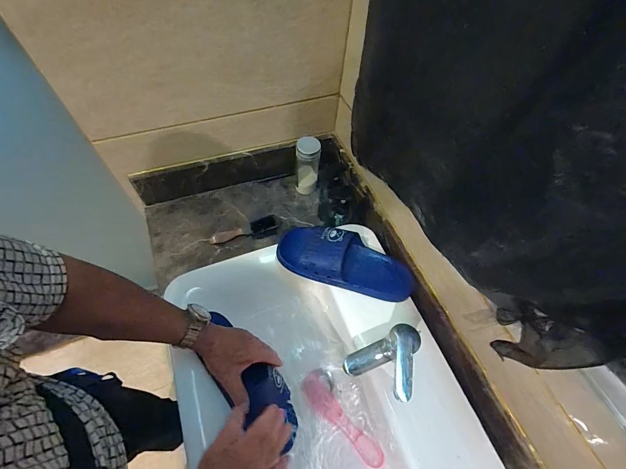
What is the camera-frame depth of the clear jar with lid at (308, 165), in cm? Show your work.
Edge pixels: (308, 136), (308, 194)
Actual size parallel to the image plane ≈ 14.4 cm
Size in the image = 194 − 136 = 58 px
Focal length ≈ 320 px
Depth = focal length × actual size / size in the image = 320 × 14.4 / 58 = 79.4 cm
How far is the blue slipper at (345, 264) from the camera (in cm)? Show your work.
Edge pixels: (278, 242), (413, 280)
Actual size parallel to the image plane ≈ 26.8 cm
Size in the image = √((413 − 278)² + (280 − 242)²) = 140 px
Depth = focal length × actual size / size in the image = 320 × 26.8 / 140 = 61.3 cm
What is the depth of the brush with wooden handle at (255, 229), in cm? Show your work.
Edge pixels: (211, 244), (278, 222)
Actual size parallel to the image plane ≈ 17.0 cm
Size in the image = √((278 − 211)² + (244 − 222)²) = 71 px
Depth = focal length × actual size / size in the image = 320 × 17.0 / 71 = 76.6 cm
